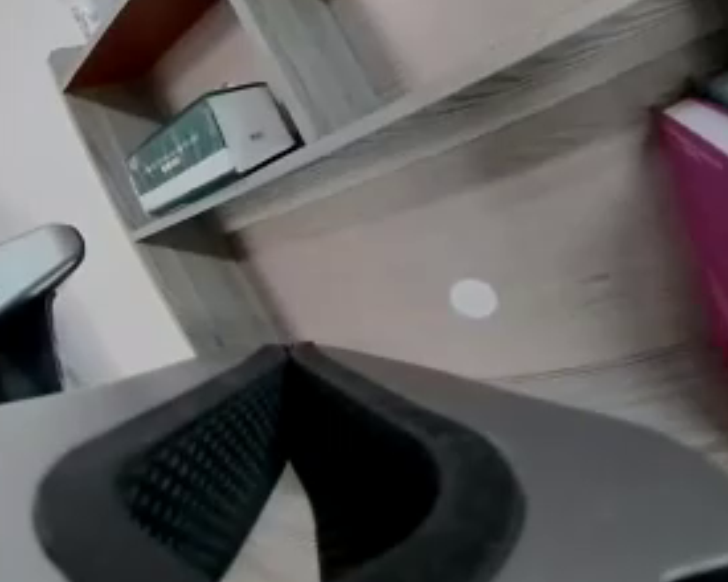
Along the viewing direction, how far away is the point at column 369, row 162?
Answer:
38.6 cm
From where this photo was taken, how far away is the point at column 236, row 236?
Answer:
53.1 cm
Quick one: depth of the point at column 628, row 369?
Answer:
39.6 cm
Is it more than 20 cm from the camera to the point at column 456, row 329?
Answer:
yes
